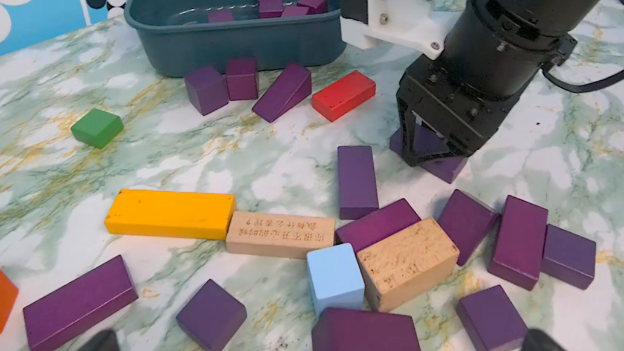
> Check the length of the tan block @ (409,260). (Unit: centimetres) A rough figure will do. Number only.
6
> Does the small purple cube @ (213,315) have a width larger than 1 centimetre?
Yes.
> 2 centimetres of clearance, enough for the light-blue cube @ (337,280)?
No.
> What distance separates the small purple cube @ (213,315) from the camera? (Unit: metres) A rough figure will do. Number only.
0.25
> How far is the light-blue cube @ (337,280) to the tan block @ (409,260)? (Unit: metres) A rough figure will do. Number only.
0.05
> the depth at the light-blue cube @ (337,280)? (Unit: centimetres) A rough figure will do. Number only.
24
